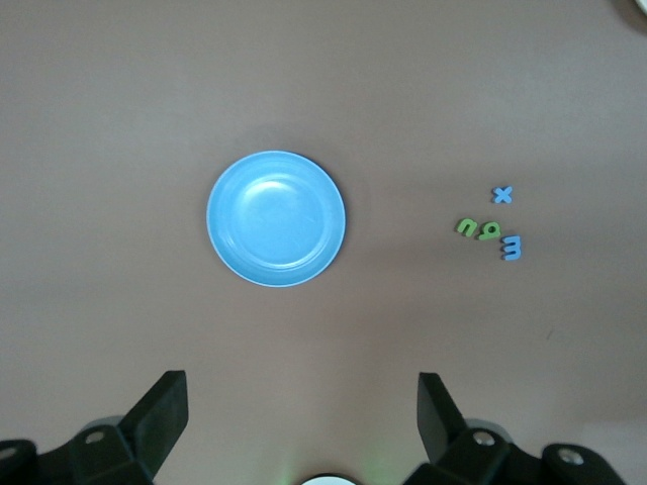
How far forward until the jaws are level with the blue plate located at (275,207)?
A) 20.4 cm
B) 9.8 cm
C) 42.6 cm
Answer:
C) 42.6 cm
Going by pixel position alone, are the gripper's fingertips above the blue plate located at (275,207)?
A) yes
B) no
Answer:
B) no
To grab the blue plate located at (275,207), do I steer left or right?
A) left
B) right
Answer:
A) left
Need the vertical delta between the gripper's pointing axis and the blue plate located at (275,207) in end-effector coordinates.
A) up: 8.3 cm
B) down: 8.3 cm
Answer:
A) up: 8.3 cm
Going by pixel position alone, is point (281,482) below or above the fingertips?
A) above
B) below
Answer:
B) below
